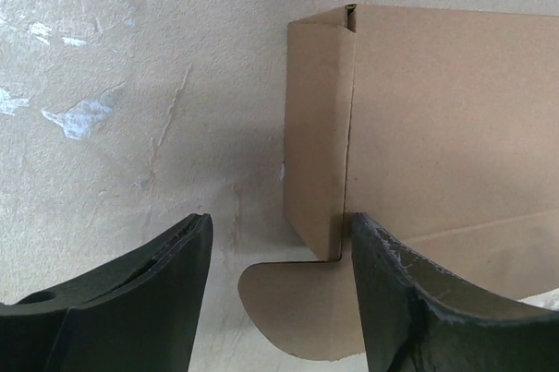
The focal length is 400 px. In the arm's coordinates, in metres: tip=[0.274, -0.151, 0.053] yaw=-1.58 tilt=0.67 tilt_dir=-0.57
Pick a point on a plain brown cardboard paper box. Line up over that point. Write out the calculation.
Plain brown cardboard paper box: pixel (467, 112)
Where the gripper would land: (248, 185)
Offset right in the picture ≈ 0.075 m
Offset up in the picture ≈ 0.039 m
Picture right, in the arm's axes = (cos(yaw), sin(yaw)) = (cos(-1.58), sin(-1.58)) = (-0.009, -1.000)
Picture up, in the arm's axes = (-sin(yaw), cos(yaw)) = (1.000, -0.009)
Move = offset right × picture right + offset up × picture up = 0.075 × (-0.009, -1.000) + 0.039 × (1.000, -0.009) = (0.038, -0.075) m
New position = tip + move = (0.274, -0.151) + (0.038, -0.075) = (0.312, -0.226) m
Distance to move = √(0.038² + (-0.075)²) = 0.084 m
Lined up before the move (within 0.02 m)? 0.084 ≥ 0.02, so no
